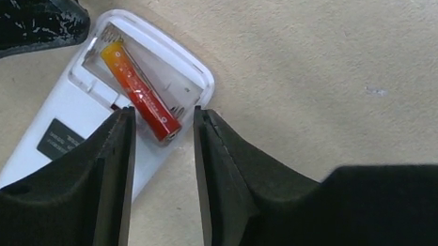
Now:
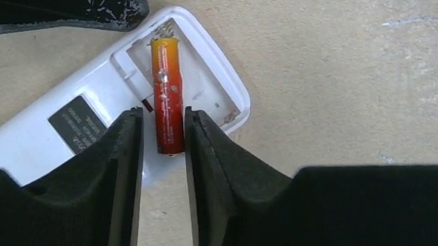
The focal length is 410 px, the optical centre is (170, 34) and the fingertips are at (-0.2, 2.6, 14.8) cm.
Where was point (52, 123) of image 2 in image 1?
[41, 151]
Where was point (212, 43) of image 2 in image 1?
[158, 33]
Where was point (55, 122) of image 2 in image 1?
[44, 149]
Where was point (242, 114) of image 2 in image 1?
[205, 90]
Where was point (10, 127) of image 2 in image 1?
[10, 165]
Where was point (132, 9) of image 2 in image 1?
[69, 21]
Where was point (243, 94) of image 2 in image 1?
[202, 71]
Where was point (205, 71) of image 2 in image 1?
[162, 62]
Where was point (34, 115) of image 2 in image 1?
[25, 148]
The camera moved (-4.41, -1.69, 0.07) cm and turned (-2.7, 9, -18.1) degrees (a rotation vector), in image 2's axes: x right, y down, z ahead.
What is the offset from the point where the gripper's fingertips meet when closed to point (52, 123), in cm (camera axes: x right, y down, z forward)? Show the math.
Match in image 1: (41, 151)
Lens distortion: small
Without the rotation = (41, 151) rotated by (2.7, -9, 18.1) degrees = (-61, 79)
Parallax in x = -61 - 52 = -113 px
Pixels from centre = -61 - 170 = -231 px
Depth = (focal length * move right - pixels from centre * move ahead) / parallax = (410 * (-4.41) - (-231) * 0.07) / (-113) = (-1808.1 - (-16.17)) / (-113) = -1791.93 / (-113) = 15.9 cm
Right of the camera = (x - centre x) * depth / focal length = (52 - 170) * 15.9 / 410 = -4.6 cm
Down from the camera = (y - centre y) * depth / focal length = (123 - 34) * 15.9 / 410 = 3.5 cm
From the fingertips = (right, down, depth) - fingertips = (-4.6, 3.5, 15.9) - (-0.2, 2.6, 14.8) = (-4.4, 0.9, 1.1) cm
Between the fingers? maybe
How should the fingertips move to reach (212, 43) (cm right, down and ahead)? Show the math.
Match in image 1: (158, 33)
Lens distortion: small
Without the rotation = (158, 33) rotated by (2.7, -9, 18.1) degrees = (98, 0)
Parallax in x = 98 - 212 = -114 px
Pixels from centre = 98 - 170 = -72 px
Depth = (focal length * move right - pixels from centre * move ahead) / parallax = (410 * (-4.41) - (-72) * 0.07) / (-114) = (-1808.1 - (-5.04)) / (-114) = -1803.06 / (-114) = 15.8 cm
Right of the camera = (x - centre x) * depth / focal length = (212 - 170) * 15.8 / 410 = 1.6 cm
Down from the camera = (y - centre y) * depth / focal length = (43 - 34) * 15.8 / 410 = 0.3 cm
From the fingertips = (right, down, depth) - fingertips = (1.6, 0.3, 15.8) - (-0.2, 2.6, 14.8) = (1.8, -2.3, 1.0) cm
Between the fingers? no
